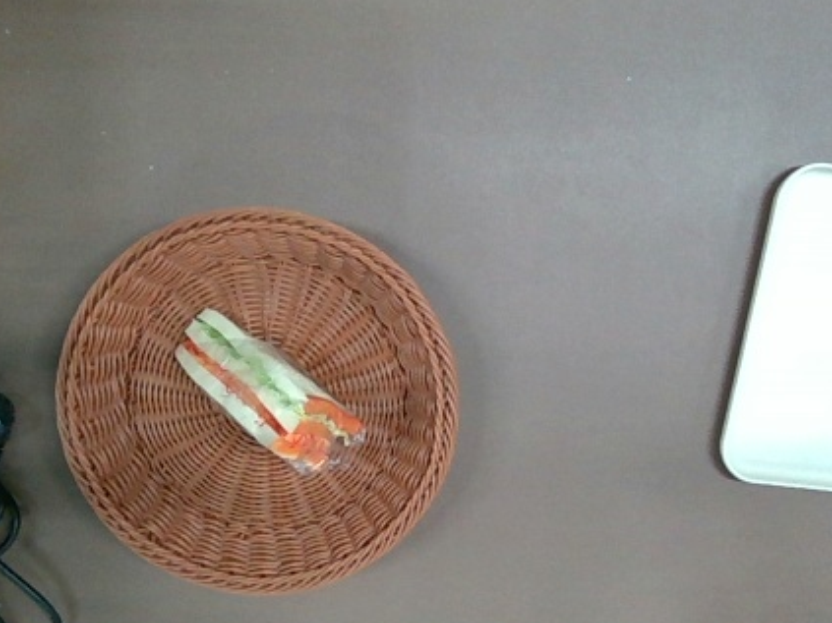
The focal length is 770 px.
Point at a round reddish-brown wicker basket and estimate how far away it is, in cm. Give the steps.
Position in the image: (213, 508)
Endpoints: (58, 400), (457, 400)
Apparent size = 457 − 58 = 399 px
Real size ≈ 29.6 cm
Distance = focal length × real size / apparent size = 770 × 29.6 / 399 = 57.1 cm
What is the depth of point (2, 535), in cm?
60.7
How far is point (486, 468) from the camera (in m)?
0.635
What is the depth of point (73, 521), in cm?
61.7
